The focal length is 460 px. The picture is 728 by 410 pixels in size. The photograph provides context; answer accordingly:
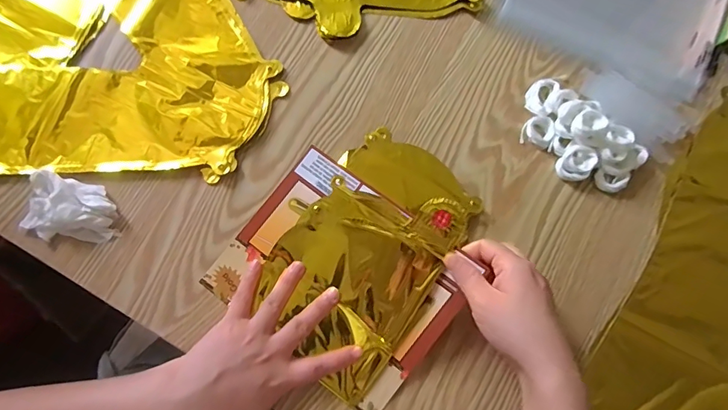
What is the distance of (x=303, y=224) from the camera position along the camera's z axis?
0.416 m

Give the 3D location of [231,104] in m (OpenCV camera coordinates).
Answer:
(-0.128, -0.096, 0.431)

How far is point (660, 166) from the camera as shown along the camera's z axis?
476 mm

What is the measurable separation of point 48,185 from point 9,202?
51 mm

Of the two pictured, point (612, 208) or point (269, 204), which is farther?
point (612, 208)

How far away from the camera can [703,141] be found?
0.496m

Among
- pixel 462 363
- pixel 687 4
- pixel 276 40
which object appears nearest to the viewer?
pixel 462 363

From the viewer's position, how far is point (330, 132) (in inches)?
17.39

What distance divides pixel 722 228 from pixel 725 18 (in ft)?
0.713

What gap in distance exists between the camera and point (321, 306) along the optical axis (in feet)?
1.293

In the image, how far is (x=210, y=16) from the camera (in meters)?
0.446

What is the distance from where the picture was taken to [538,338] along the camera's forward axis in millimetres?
332

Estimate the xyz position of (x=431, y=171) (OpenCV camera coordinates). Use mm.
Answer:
(60, -31, 439)

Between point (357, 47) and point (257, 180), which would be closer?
point (257, 180)

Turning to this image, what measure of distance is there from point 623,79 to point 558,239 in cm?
17.5

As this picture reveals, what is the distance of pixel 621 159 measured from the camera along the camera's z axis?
0.457 meters

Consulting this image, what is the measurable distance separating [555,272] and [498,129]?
14.4 cm

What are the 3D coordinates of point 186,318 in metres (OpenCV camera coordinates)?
(-0.158, 0.100, 0.385)

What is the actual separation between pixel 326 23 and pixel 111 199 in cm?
27.0

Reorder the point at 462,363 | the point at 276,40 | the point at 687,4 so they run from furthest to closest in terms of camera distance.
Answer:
the point at 687,4 → the point at 276,40 → the point at 462,363

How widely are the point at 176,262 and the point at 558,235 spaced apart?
35.2cm

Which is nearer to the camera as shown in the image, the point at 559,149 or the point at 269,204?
the point at 269,204

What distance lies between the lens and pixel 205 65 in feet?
1.432
